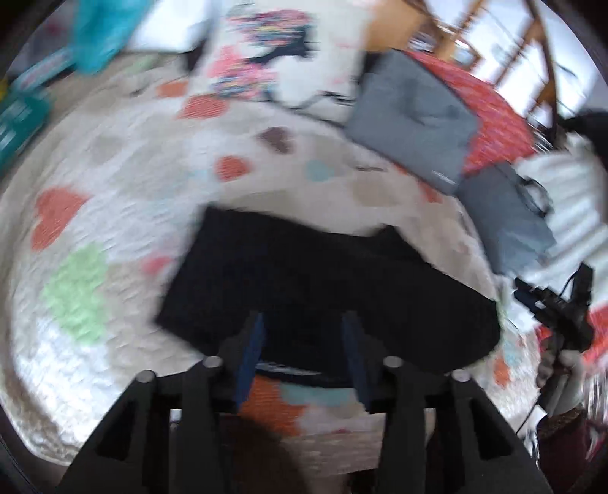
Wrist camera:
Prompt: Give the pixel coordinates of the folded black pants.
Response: (304,281)

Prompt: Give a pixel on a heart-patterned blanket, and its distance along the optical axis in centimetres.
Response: (133,160), 24 centimetres

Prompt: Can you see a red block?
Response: Nope

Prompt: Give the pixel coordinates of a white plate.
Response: No white plate in this image

